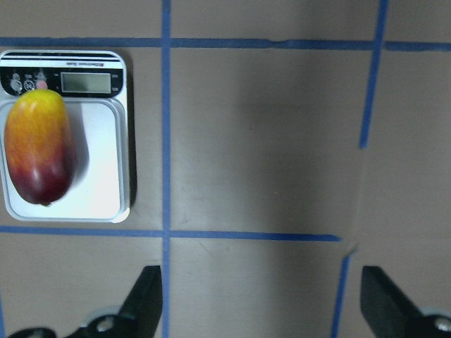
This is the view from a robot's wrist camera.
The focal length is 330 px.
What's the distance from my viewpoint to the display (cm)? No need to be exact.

38

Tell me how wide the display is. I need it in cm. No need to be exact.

2

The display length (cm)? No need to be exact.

5

